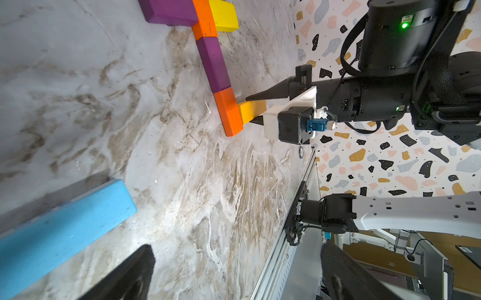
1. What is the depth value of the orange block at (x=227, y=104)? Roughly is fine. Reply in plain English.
Seen from the camera, the orange block at (x=227, y=104) lies at a depth of 0.23 m.
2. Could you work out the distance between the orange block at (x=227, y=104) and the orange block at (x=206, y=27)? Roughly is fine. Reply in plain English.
Between the orange block at (x=227, y=104) and the orange block at (x=206, y=27), the distance is 0.09 m.
